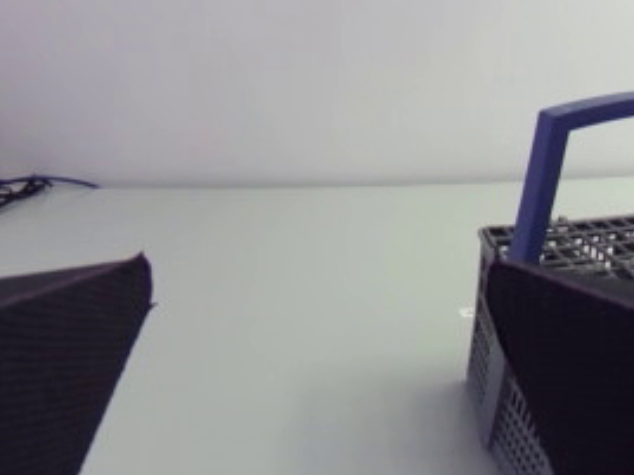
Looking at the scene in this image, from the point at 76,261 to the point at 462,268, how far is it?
16.31 inches

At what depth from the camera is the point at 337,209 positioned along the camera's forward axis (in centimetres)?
71.4

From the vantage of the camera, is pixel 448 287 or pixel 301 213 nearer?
pixel 448 287

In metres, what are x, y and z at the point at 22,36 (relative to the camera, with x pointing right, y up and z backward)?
(-0.466, 0.295, -0.705)

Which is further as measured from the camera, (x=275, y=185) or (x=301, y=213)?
(x=275, y=185)

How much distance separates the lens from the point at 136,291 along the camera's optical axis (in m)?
0.101

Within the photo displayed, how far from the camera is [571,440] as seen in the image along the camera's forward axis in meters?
0.078

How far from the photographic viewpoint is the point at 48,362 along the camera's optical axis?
0.237 feet

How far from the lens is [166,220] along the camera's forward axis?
670 millimetres

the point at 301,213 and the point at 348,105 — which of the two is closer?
the point at 301,213

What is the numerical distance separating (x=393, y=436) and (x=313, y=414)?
2.19 inches

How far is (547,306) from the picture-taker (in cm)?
8.6

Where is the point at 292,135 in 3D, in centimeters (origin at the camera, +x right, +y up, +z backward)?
(-3.7, 15.0, -78.2)

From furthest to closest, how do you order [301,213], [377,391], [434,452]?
1. [301,213]
2. [377,391]
3. [434,452]

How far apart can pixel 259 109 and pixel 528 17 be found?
0.434 metres

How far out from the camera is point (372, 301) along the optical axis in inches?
19.24

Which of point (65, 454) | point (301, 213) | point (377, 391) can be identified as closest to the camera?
point (65, 454)

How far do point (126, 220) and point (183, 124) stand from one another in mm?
185

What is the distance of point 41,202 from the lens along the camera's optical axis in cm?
73.1

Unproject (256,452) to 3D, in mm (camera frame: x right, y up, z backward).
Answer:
(-37, -135, -315)

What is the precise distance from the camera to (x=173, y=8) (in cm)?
69.9

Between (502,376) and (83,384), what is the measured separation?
0.825 ft

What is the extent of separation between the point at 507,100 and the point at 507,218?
21.7 centimetres
